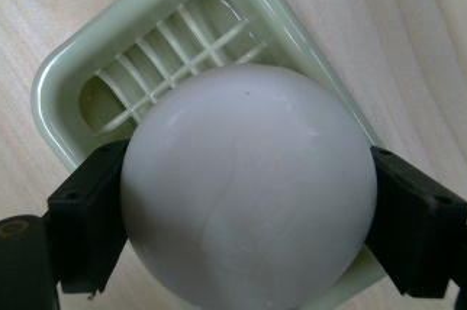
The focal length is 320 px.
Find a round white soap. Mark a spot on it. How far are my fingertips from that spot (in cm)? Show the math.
Where the fingertips would meet: at (233, 154), depth ≈ 11.2 cm
Round white soap: at (248, 176), depth ≈ 6.8 cm
Ahead = object depth - fingertip depth = 6.8 - 11.2 = -4.4 cm
Right of the fingertips ≈ 0.0 cm
Down from the fingertips ≈ 0.2 cm
Total distance = √(ahead² + right² + down²) = √((-4.4)² + 0.0² + 0.2²) = 4.4 cm
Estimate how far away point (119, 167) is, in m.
0.08
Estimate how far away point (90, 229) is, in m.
0.07
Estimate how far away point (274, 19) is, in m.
0.09
